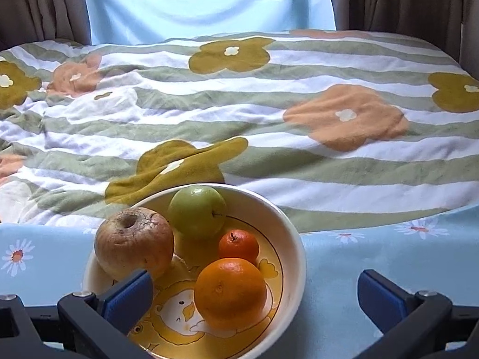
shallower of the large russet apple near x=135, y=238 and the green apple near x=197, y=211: the large russet apple
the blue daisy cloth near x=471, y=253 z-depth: 12.0 inches
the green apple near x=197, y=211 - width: 2.2 inches
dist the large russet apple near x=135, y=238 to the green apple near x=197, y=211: 2.6 inches
